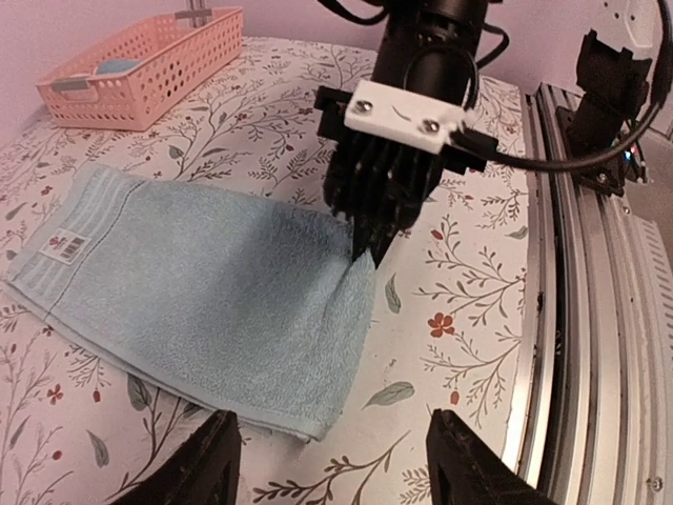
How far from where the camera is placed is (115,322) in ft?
0.65

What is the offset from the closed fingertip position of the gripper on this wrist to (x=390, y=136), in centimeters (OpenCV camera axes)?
(1.8, -8.8, 1.9)

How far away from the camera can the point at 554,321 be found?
0.24 meters

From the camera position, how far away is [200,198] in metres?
0.27

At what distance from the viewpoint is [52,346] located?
19.5 cm

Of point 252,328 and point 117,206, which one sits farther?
point 117,206

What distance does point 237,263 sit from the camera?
23.1 cm

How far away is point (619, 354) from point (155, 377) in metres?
0.31

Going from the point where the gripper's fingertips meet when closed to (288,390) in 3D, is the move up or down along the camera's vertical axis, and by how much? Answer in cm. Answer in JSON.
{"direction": "down", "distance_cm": 2.2}

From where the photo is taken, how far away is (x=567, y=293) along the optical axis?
9.76 inches

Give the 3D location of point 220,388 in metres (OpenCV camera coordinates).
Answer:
(-0.060, 0.075, 0.174)

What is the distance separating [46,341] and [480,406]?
0.968 feet

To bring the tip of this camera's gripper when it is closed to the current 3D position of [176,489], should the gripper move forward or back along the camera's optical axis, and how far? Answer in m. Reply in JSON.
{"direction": "back", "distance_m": 0.038}

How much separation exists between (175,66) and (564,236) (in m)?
0.47

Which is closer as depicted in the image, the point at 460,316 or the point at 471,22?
the point at 471,22

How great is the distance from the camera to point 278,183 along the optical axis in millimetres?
307

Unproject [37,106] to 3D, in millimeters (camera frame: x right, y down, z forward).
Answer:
(-491, -233, 422)

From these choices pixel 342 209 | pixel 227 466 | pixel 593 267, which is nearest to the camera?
pixel 227 466

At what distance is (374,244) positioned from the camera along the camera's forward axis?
0.713 ft

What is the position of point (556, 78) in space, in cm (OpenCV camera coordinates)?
(40.3, -30.5, 51.1)

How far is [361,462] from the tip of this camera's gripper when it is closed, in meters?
0.09

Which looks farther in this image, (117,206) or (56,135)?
(56,135)

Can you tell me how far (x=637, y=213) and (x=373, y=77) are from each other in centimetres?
33.9

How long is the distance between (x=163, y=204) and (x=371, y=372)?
0.664 feet

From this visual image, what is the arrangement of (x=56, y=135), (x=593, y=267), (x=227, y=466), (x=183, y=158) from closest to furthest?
(x=227, y=466)
(x=593, y=267)
(x=183, y=158)
(x=56, y=135)

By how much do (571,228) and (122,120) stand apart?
499 millimetres

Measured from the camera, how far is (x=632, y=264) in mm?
250
